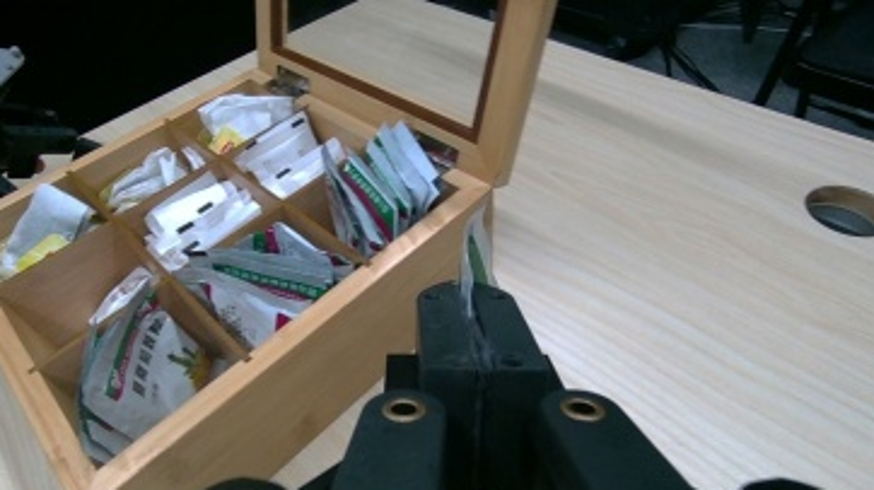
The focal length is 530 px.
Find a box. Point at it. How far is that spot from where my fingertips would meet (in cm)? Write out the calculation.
Where the fingertips would meet: at (455, 319), depth ≈ 11.2 cm
Box: at (293, 382), depth ≈ 23.7 cm
Ahead = object depth - fingertip depth = 23.7 - 11.2 = 12.5 cm
Right of the fingertips ≈ -6.3 cm
Down from the fingertips ≈ 3.6 cm
Total distance = sqrt(ahead^2 + right^2 + down^2) = sqrt(12.5^2 + (-6.3)^2 + 3.6^2) = 14.5 cm
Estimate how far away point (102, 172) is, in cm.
34.3
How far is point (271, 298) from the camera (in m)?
0.241
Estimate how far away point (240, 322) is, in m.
0.265
